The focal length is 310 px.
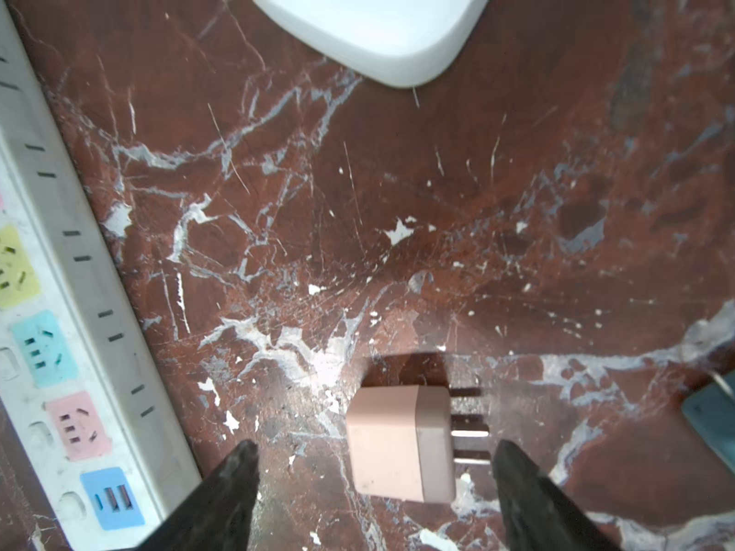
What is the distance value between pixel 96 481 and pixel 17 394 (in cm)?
6.3

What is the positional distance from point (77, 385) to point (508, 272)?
0.723 ft

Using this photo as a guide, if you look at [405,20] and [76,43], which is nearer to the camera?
[405,20]

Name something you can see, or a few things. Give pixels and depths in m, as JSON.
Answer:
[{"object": "pink plug", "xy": [401, 443], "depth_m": 0.128}]

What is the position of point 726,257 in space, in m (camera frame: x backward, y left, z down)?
(-0.117, -0.138, -0.006)

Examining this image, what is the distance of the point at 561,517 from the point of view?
0.063 metres

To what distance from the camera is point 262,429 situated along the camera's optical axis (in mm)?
179

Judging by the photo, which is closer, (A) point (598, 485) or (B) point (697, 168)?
(B) point (697, 168)

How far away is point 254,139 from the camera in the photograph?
151 millimetres

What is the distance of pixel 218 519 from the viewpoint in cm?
7.1

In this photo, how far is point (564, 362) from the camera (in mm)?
137

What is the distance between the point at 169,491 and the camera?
173mm

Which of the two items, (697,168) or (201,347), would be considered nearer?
(697,168)

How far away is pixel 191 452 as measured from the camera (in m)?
0.194

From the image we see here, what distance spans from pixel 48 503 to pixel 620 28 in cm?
43.2

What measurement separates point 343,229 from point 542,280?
3.60 inches

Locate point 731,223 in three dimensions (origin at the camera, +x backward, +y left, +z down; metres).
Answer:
(-0.115, -0.137, -0.018)

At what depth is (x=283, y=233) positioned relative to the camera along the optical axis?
0.156 metres
